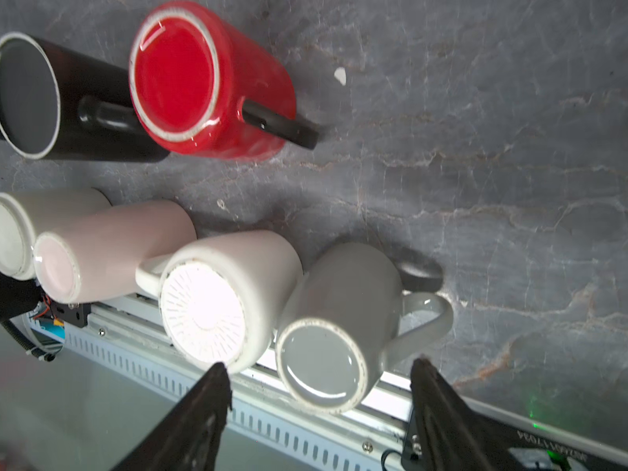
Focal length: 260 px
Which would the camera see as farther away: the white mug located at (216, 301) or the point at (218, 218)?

The point at (218, 218).

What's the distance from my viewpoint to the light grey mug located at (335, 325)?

137 millimetres.

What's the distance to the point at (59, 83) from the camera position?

179 millimetres.

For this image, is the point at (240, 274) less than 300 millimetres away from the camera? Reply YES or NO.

YES.

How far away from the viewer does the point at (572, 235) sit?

178 millimetres.

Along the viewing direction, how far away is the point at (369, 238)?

225 millimetres.

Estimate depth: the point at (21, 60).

184 millimetres.

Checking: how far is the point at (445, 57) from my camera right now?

182 millimetres.

